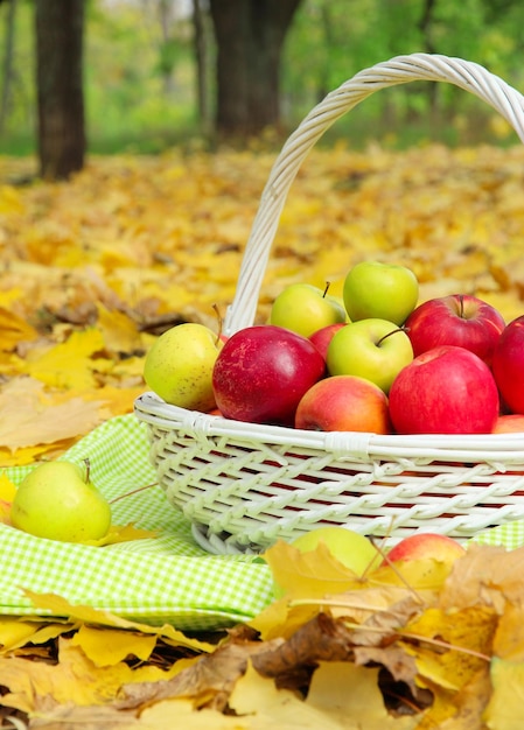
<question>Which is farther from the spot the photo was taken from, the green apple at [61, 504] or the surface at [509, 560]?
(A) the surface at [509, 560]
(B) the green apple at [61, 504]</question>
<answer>(B)</answer>
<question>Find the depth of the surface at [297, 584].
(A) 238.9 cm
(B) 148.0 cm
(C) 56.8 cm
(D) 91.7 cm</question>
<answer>(D)</answer>
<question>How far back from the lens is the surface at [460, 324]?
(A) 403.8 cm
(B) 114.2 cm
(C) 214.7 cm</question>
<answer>(B)</answer>
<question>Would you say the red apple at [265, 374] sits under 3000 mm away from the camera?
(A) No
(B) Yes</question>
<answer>(B)</answer>
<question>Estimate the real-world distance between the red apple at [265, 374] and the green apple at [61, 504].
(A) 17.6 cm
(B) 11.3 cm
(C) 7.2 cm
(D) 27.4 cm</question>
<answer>(A)</answer>
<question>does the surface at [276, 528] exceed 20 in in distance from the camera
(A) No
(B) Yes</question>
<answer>(B)</answer>
